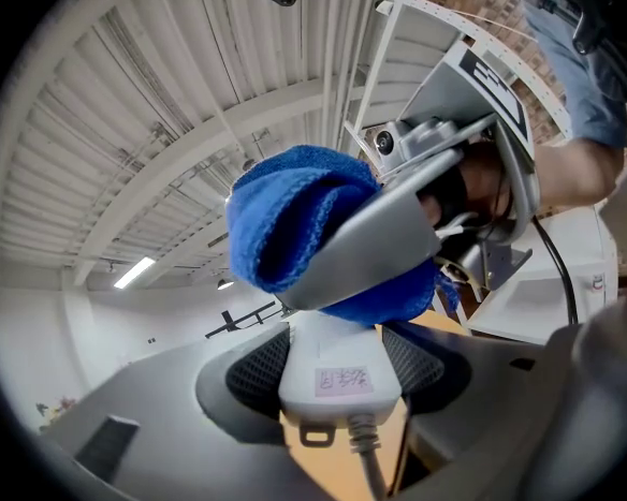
Between the point at x=220, y=203 and the point at x=408, y=150, the one that lies farther from the camera is the point at x=220, y=203.
Along the camera's viewing axis, the point at x=439, y=300 is 3 feet out.
The direct distance between the point at x=252, y=291 and the point at x=207, y=281 works out to 5 feet.
Relative to the camera, the point at x=252, y=291 sits at a depth of 16 feet.
The camera sees the point at x=207, y=281 at a depth of 15 feet.
